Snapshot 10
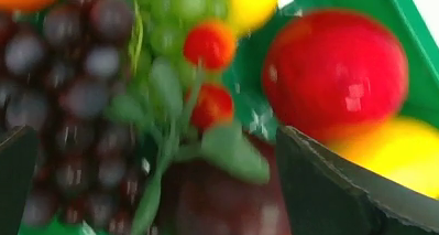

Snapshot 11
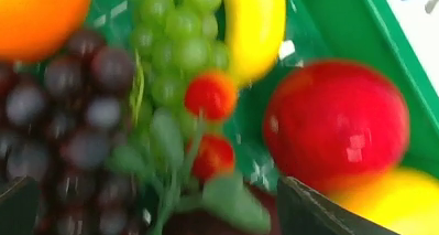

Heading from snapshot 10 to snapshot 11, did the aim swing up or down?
up
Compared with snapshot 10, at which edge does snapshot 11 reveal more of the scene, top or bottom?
top
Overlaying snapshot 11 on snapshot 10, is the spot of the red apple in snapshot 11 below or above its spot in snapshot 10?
below
